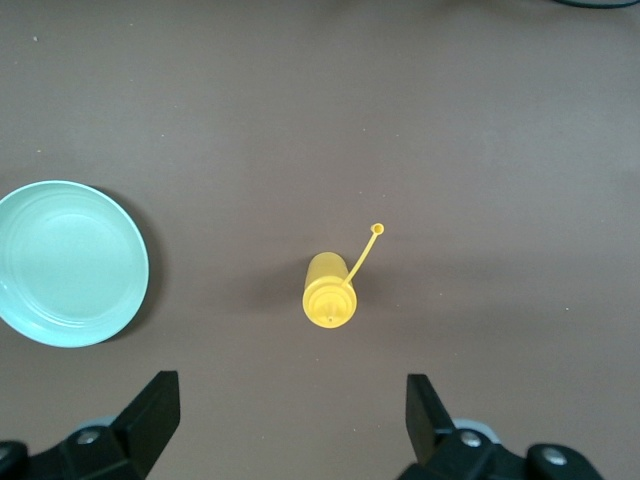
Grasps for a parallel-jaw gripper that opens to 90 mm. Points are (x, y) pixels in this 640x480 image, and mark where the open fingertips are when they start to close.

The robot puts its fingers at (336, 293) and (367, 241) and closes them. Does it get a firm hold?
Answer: No

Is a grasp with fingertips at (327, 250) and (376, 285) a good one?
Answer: Yes

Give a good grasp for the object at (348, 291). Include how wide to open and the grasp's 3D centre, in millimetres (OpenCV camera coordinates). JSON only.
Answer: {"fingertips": [[311, 267], [354, 318]], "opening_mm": 62, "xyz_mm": [10, 48, 358]}

